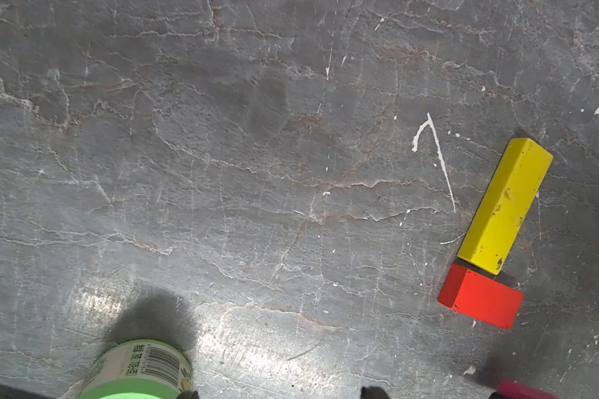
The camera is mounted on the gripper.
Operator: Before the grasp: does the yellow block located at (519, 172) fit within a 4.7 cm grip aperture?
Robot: yes
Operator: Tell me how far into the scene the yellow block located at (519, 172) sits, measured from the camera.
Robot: ~8.9 in
